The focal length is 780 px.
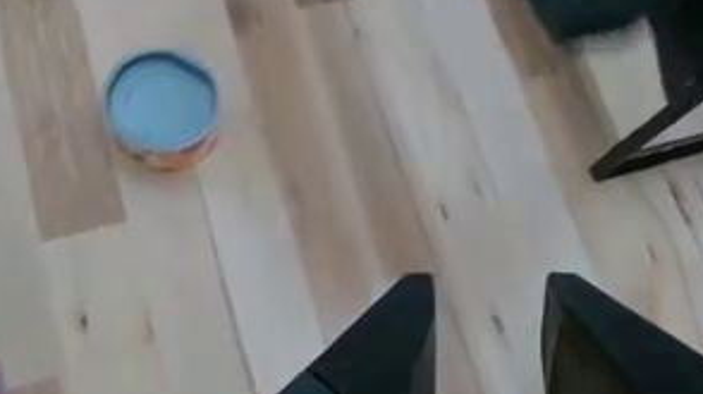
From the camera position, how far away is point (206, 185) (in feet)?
1.540

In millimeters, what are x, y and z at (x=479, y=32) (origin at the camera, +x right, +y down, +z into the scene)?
(90, -115, 529)

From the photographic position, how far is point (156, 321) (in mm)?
441

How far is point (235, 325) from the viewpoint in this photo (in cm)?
44.6

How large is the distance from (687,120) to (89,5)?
38.4 centimetres

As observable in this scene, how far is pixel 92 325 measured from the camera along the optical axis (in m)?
0.436

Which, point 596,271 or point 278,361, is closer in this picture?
point 278,361

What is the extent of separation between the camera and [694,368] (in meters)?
0.073

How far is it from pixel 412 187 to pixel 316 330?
10.7 cm

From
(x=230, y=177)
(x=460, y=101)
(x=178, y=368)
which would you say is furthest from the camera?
(x=460, y=101)

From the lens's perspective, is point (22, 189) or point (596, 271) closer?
point (22, 189)

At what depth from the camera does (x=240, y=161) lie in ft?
1.565

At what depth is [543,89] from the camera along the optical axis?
1.713 ft

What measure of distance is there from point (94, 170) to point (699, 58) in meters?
0.336

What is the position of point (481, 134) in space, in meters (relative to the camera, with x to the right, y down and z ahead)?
(0.087, -0.041, 0.504)

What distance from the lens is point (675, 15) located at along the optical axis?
25.7cm

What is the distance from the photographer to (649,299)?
485mm

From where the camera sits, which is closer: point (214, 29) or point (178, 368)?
point (178, 368)

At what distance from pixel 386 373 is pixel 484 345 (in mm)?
401

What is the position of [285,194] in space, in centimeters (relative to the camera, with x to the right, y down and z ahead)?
(-3.8, -0.2, 47.4)

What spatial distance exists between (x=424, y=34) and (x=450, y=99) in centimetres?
5.0

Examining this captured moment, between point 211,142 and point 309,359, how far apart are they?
13.8cm

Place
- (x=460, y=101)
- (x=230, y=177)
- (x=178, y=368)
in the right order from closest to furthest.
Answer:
(x=178, y=368), (x=230, y=177), (x=460, y=101)
